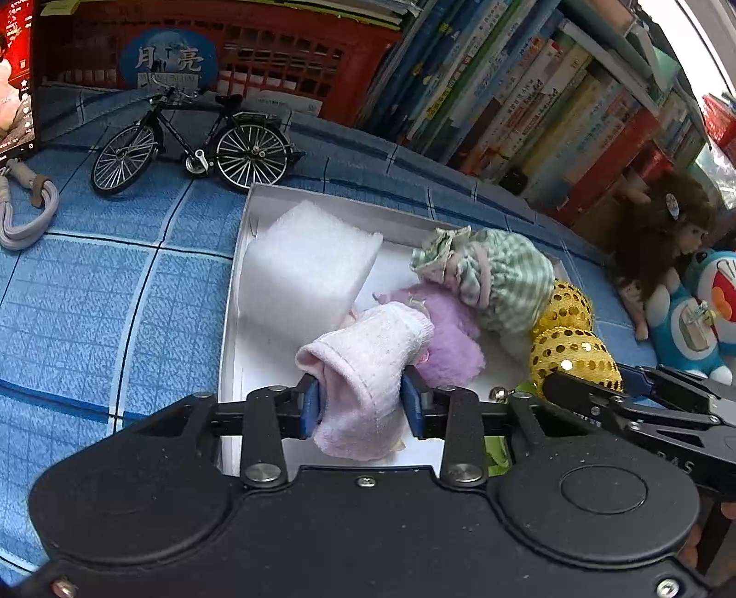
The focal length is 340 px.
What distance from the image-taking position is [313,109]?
281mm

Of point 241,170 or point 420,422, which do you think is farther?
point 241,170

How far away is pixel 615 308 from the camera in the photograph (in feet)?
1.291

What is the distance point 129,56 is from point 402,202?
1.002 ft

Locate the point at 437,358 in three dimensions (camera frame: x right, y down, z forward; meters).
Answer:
(0.041, 0.038, 0.190)

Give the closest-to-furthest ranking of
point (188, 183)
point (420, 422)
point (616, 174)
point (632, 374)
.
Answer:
1. point (420, 422)
2. point (632, 374)
3. point (188, 183)
4. point (616, 174)

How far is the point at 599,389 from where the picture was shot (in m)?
0.143

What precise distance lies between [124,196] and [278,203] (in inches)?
4.76

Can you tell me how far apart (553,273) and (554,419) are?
15.2cm

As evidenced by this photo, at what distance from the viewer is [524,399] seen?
9.3cm

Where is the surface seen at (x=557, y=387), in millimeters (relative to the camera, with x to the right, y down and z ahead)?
(110, 55, 170)

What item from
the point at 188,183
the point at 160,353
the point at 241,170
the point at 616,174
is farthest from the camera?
the point at 616,174

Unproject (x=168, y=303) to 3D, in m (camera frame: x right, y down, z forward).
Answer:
(-0.114, 0.007, 0.176)

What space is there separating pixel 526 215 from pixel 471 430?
1.308 ft

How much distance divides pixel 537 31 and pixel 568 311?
28.5 cm

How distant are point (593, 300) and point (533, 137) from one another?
22.3 cm

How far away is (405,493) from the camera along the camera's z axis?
55mm

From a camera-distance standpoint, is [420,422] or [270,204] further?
[270,204]

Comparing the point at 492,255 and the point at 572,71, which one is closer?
the point at 492,255

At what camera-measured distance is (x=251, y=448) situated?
6.8cm

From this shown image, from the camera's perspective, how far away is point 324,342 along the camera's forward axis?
0.134 m

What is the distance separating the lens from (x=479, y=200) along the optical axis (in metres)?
0.372

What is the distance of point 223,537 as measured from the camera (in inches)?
1.63
